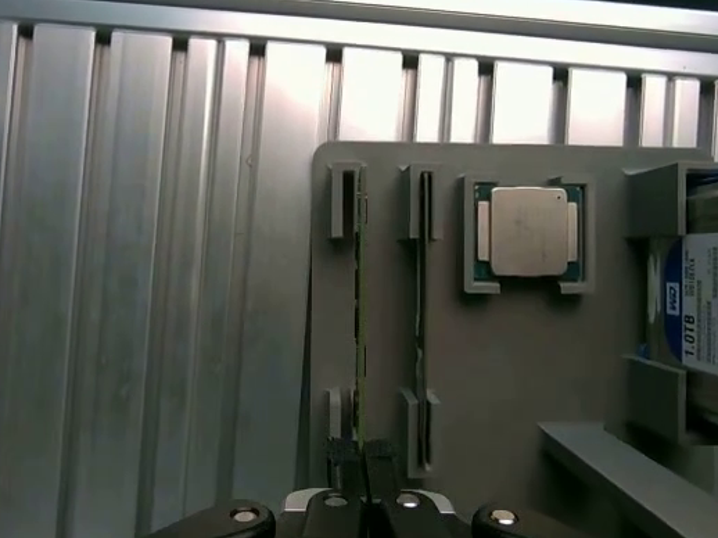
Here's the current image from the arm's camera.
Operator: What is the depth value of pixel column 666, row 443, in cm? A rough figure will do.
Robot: 28
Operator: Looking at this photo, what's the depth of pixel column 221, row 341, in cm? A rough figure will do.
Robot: 27
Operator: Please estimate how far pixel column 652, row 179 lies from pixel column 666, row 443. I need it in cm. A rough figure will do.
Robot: 13
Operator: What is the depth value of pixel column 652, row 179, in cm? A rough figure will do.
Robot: 26
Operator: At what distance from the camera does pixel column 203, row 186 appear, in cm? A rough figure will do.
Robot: 27
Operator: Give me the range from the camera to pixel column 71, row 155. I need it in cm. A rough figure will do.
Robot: 27
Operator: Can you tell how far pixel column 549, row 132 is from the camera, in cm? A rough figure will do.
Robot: 29
